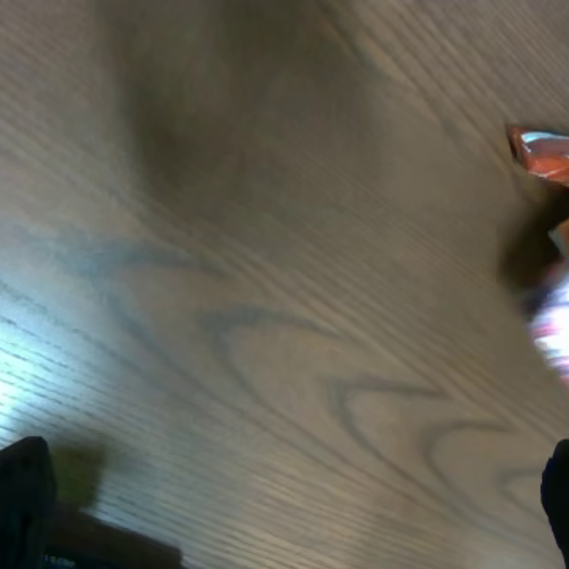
- Would the gripper have to move left or right to meet the crinkled red packet at (566, 160)?
- right
- Tell me whether the jaws would still fall short of the crinkled red packet at (566, 160) once pushed 20 centimetres along their axis.
- yep
